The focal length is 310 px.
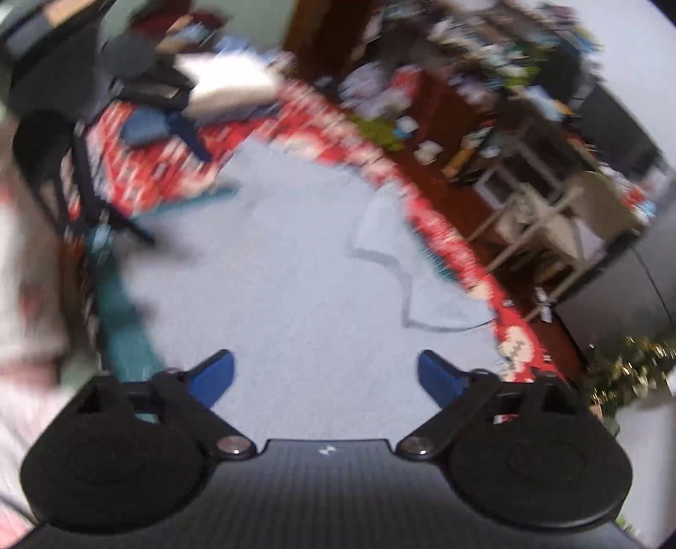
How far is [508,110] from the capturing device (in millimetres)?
1281

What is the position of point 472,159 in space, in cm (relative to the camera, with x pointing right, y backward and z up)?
(83.9, -156.9, 67.4)

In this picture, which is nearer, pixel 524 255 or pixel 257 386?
pixel 257 386

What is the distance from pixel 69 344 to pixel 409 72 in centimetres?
234.4

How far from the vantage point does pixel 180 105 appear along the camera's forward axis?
7.68 inches

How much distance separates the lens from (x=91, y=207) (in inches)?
6.21

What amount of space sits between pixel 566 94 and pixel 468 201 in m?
0.94

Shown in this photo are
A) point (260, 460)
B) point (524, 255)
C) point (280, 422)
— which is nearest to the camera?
point (260, 460)

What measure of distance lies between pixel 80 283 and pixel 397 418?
37.7cm

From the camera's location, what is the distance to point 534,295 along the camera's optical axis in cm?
143.1

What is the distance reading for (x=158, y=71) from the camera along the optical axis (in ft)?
0.57

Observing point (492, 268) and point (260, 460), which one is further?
point (492, 268)

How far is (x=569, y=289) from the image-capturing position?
4.312 feet

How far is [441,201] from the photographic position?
158.4cm

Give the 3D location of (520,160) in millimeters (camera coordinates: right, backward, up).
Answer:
(1223, -1598, 732)

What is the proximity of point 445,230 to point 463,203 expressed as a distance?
4.297ft

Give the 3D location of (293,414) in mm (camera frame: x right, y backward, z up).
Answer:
(-31, -280, -131)

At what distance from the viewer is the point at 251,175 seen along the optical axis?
0.44 metres

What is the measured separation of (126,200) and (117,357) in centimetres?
21.1

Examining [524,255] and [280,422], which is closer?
[280,422]

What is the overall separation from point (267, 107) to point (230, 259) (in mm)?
345

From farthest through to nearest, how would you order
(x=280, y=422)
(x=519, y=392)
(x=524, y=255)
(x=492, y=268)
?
(x=524, y=255)
(x=492, y=268)
(x=280, y=422)
(x=519, y=392)

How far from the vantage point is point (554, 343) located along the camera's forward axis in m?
1.29
